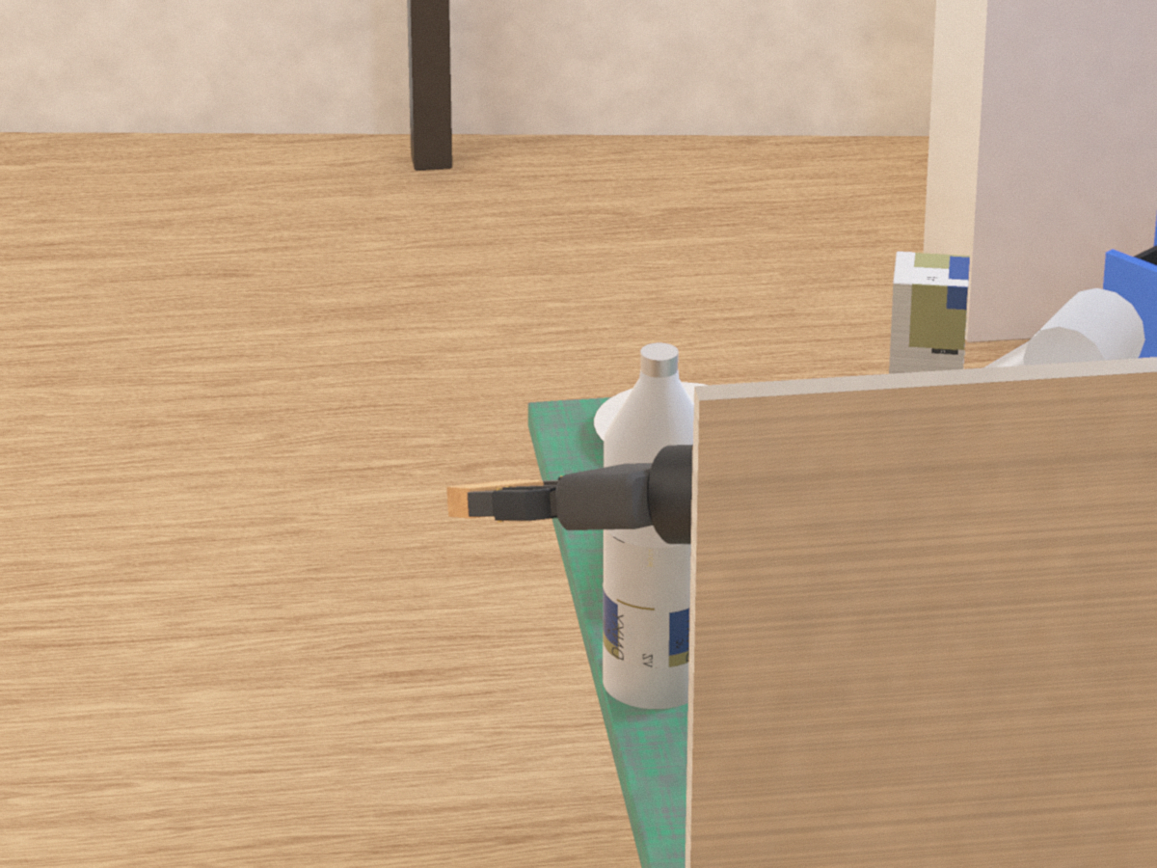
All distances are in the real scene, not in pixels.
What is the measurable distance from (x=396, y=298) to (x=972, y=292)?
0.814m

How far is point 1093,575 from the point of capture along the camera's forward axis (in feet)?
7.848

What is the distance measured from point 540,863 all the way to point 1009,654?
1497 mm

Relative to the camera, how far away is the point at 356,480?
15.021 feet

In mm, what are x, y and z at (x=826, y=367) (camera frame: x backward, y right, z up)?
(-4855, 339, 90)

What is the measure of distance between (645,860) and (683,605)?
0.238 m

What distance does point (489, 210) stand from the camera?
17.387 ft

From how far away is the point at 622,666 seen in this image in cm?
294.6

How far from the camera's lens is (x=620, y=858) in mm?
3846

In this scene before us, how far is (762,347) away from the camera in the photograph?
490.8cm

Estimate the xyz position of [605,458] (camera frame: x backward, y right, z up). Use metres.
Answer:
(-2.877, 0.022, -0.020)

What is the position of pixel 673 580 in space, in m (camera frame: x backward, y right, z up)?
(-2.896, 0.077, -0.119)

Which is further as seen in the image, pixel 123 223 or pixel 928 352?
pixel 123 223

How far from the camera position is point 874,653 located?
239.8 centimetres

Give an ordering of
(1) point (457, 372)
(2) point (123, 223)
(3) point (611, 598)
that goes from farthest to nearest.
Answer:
1. (2) point (123, 223)
2. (1) point (457, 372)
3. (3) point (611, 598)

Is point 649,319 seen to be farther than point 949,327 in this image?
Yes

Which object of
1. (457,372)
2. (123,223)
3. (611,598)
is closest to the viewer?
(611,598)

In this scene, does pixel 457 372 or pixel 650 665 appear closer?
pixel 650 665

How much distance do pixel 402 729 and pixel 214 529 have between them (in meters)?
0.521

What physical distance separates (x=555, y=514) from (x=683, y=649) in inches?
12.44

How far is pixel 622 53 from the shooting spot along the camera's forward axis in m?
5.480

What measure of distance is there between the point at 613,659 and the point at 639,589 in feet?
0.265

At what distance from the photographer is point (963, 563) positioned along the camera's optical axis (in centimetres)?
237.4
